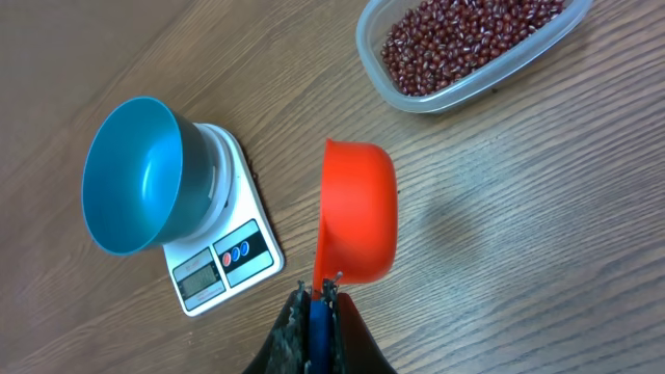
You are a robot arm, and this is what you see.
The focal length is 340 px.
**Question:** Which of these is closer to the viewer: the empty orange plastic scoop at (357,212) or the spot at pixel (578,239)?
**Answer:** Should be the empty orange plastic scoop at (357,212).

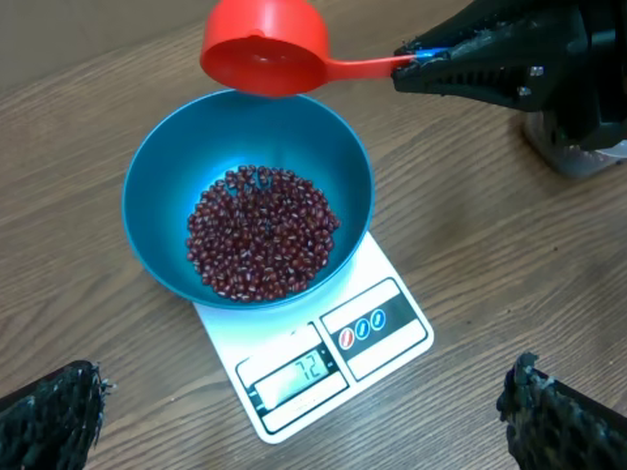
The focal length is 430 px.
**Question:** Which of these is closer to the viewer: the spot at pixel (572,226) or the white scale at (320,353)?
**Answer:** Should be the white scale at (320,353).

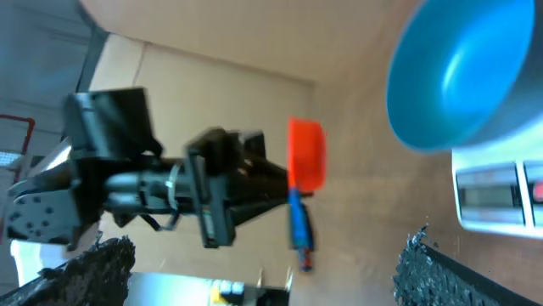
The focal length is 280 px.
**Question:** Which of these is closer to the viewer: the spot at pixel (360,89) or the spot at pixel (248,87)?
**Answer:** Should be the spot at pixel (360,89).

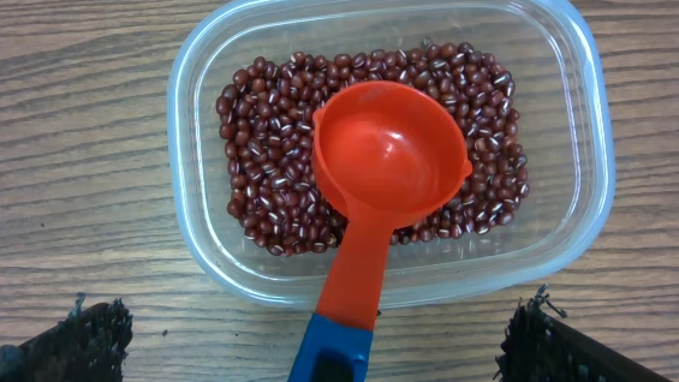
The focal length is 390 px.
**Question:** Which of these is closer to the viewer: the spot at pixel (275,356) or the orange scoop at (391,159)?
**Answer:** Should be the orange scoop at (391,159).

